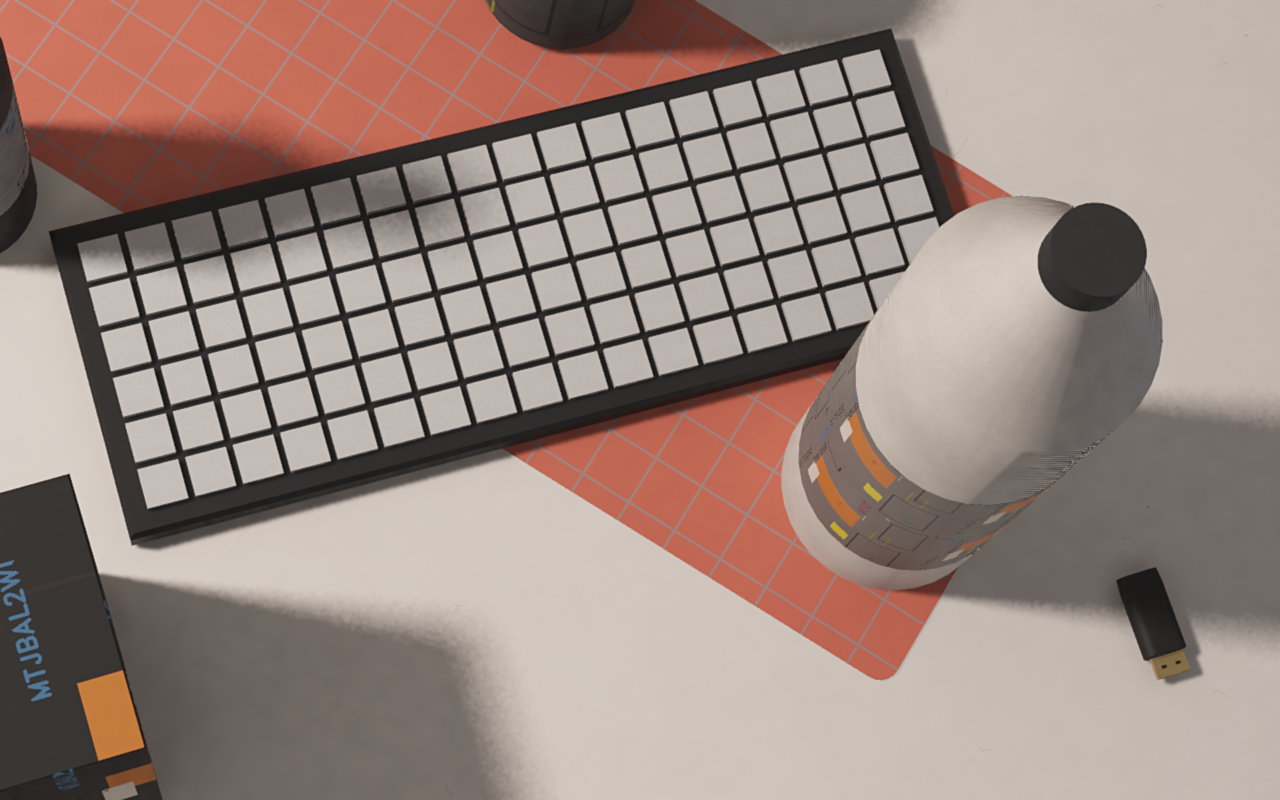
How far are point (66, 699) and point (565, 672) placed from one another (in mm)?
250

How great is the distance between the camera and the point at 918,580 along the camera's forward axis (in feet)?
3.748

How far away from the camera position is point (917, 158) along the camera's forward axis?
3.910 ft

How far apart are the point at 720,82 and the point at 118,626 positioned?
330 mm

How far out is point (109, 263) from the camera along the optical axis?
3.723 feet

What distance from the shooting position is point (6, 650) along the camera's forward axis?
0.942m

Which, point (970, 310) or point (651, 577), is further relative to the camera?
point (651, 577)

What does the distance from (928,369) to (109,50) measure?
0.416m

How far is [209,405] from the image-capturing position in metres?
1.125

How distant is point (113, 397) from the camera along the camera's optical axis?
1.124 m

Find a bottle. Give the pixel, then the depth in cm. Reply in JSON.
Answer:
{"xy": [974, 388], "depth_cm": 92.2}

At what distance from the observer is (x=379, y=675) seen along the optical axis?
1.124 meters

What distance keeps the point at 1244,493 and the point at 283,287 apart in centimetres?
40.3

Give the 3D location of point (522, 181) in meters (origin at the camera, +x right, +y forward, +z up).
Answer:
(-0.048, 1.168, 0.089)

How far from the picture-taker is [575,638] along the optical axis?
1.137 m

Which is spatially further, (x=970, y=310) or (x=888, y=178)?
(x=888, y=178)

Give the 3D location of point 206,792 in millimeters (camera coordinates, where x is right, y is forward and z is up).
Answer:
(-166, 1104, -151)

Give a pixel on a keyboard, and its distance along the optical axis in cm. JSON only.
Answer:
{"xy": [497, 282], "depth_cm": 115.2}
